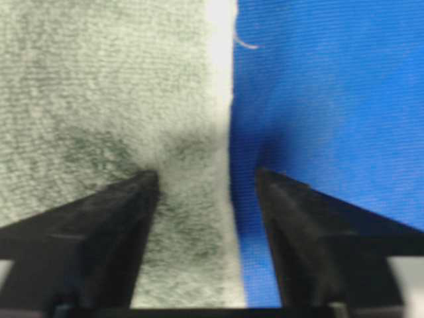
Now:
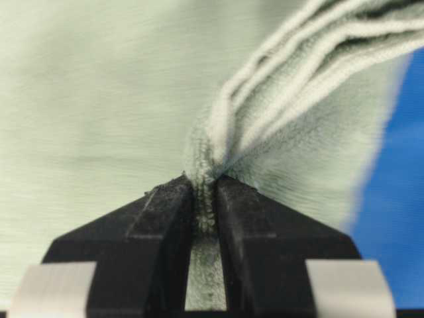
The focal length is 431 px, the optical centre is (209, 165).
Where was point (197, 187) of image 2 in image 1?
moved
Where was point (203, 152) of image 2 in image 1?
moved
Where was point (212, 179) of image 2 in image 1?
moved
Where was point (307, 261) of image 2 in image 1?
on the gripper
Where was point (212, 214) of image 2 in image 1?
moved
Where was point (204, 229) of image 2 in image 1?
moved
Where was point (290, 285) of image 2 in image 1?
on the gripper
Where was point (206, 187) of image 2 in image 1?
moved
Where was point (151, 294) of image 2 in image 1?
on the gripper
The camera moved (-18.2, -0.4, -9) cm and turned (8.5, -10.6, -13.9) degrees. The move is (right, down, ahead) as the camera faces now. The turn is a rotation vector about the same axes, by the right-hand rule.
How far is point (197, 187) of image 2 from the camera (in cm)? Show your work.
In image 1: it moved, so can't triangulate
Depth by eye ≈ 14.0 cm
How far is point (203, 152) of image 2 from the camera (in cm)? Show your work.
In image 1: it moved, so can't triangulate
Depth by eye ≈ 14.6 cm
